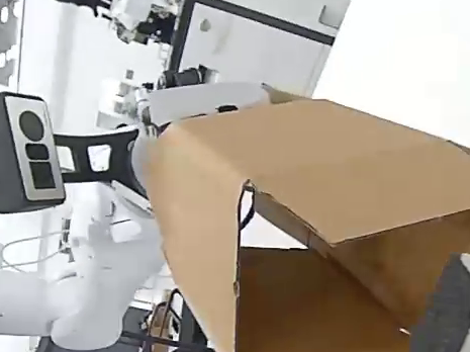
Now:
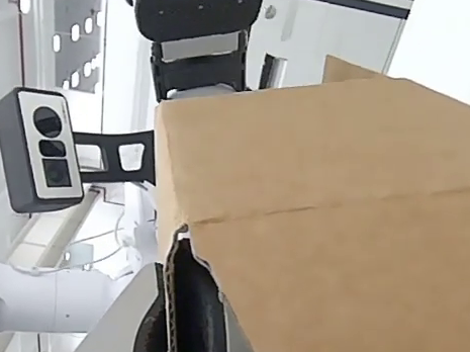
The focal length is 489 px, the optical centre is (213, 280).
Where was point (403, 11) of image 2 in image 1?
[329, 38]
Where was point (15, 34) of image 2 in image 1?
out of view
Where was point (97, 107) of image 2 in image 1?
hidden
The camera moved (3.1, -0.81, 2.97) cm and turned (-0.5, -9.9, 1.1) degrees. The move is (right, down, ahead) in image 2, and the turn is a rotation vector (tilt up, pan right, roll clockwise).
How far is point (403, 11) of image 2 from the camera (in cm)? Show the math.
In image 1: (329, 38)
Lens distortion: too large to triangulate
Depth by eye ≈ 81.6 cm
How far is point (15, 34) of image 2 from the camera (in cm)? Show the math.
In image 1: out of view, so can't triangulate
Depth by eye ≈ 722.4 cm
